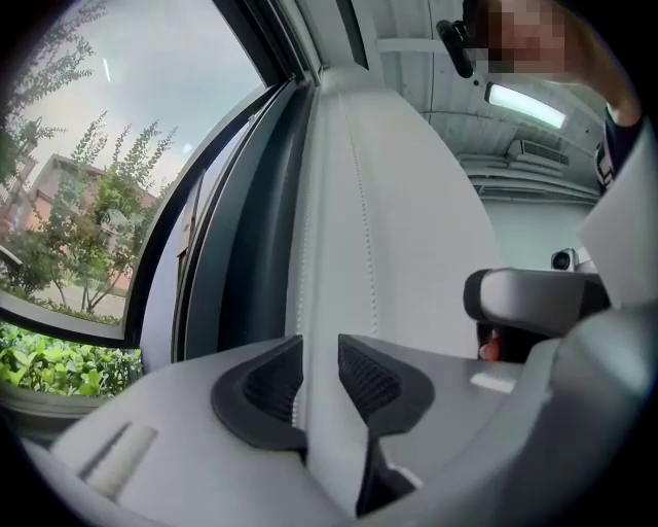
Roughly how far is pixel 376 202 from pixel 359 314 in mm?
123

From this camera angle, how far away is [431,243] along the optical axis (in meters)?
0.132

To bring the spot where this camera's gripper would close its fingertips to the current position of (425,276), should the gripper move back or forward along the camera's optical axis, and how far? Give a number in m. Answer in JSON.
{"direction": "forward", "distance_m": 0.025}

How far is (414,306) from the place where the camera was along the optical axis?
0.428 ft

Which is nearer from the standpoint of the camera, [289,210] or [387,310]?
[387,310]

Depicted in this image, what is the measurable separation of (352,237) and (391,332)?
0.100 metres

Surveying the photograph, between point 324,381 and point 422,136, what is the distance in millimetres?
340

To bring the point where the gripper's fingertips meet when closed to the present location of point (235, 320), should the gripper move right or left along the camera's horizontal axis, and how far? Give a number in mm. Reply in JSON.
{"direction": "left", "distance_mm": 88}

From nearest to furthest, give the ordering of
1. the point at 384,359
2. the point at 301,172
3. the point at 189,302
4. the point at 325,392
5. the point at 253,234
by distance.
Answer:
1. the point at 384,359
2. the point at 189,302
3. the point at 325,392
4. the point at 253,234
5. the point at 301,172

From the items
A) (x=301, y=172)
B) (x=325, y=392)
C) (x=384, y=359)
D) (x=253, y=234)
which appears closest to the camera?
(x=384, y=359)

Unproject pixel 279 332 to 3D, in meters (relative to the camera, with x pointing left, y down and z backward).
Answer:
(0.043, 0.069, -0.137)

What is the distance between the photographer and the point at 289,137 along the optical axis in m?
0.212

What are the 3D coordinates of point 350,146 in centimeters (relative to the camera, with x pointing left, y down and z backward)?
(-4.0, -18.0, -21.2)

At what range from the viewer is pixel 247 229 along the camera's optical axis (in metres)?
0.153

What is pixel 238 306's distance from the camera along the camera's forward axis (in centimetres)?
12.8

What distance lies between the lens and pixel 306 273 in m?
0.162

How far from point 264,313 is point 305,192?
0.525 ft

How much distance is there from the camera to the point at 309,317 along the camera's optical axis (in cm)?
14.6

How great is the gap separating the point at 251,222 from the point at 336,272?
0.105m

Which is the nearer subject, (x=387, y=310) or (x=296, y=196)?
(x=387, y=310)

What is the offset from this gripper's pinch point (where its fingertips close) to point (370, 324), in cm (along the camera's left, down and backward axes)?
(-3.2, 0.3, -1.8)

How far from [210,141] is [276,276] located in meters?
0.328

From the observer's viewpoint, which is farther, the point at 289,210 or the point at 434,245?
the point at 289,210

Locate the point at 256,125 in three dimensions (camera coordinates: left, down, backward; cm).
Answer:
(10.2, -20.3, -17.8)

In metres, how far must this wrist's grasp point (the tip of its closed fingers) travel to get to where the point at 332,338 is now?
0.030

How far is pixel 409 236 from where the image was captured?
14.2 cm

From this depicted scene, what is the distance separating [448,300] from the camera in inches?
4.88
